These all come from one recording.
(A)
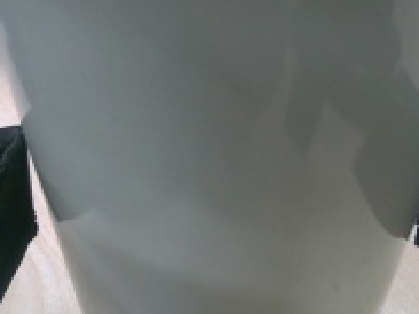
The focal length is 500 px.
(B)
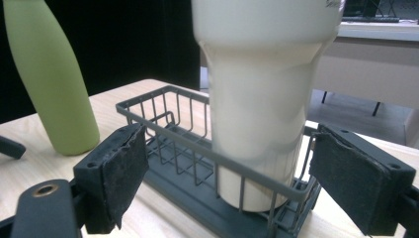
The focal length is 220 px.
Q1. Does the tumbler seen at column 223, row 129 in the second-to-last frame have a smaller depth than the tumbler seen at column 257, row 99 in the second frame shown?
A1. Yes

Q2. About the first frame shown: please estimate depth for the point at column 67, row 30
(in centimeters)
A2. 4.9

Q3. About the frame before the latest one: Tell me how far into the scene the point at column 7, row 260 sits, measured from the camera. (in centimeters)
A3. 8.4

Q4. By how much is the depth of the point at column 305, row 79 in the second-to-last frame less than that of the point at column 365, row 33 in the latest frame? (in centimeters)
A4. 117.7

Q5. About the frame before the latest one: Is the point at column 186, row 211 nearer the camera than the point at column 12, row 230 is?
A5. Yes

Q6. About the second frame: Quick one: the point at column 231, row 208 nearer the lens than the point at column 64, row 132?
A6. Yes

